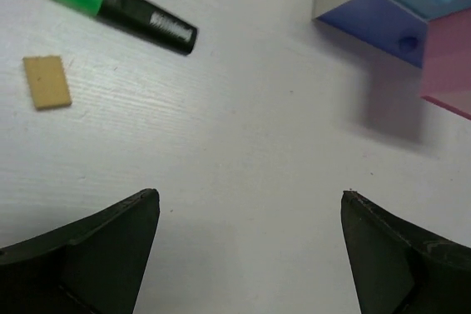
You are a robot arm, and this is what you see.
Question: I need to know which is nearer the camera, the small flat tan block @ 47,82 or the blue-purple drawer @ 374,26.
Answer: the small flat tan block

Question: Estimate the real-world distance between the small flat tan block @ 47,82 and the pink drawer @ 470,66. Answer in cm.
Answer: around 32.6 cm

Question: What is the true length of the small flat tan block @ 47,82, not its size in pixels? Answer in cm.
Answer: around 3.3 cm

